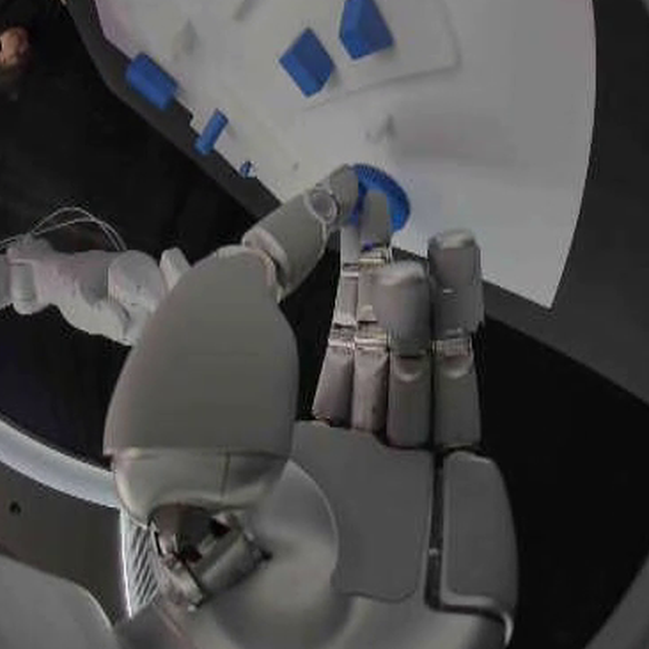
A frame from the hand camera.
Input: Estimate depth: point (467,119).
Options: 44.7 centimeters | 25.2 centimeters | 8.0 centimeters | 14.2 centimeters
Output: 8.0 centimeters
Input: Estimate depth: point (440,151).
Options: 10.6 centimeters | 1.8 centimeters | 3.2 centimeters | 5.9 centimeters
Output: 10.6 centimeters
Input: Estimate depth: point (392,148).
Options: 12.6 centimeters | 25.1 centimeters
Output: 12.6 centimeters
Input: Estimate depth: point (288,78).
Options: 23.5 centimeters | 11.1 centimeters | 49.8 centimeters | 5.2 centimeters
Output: 11.1 centimeters
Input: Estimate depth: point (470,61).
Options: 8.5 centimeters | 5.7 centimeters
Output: 5.7 centimeters
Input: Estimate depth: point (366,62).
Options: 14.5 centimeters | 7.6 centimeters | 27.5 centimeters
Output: 7.6 centimeters
